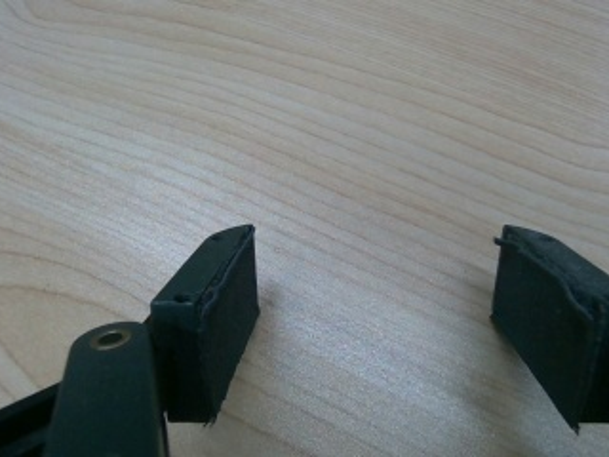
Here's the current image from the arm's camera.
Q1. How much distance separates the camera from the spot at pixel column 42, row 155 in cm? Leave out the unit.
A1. 14.0

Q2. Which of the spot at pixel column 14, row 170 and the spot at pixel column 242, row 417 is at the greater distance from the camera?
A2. spot at pixel column 14, row 170

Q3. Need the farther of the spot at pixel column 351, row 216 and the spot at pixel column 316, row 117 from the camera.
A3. spot at pixel column 316, row 117

